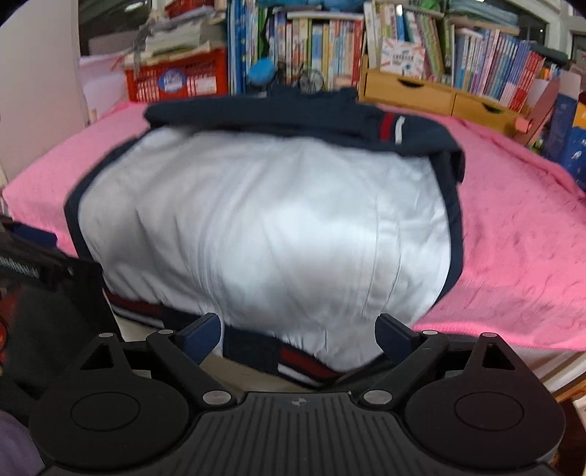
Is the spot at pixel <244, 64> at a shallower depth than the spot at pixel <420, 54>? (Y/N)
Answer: N
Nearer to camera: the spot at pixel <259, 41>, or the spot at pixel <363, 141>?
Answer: the spot at pixel <363, 141>
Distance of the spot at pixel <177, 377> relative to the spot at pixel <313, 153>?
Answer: 257 mm
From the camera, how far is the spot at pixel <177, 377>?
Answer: 62 mm
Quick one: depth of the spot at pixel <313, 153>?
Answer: 274 mm
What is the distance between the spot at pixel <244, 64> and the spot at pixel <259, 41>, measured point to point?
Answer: 78 mm
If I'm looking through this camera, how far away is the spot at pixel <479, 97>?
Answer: 519 mm
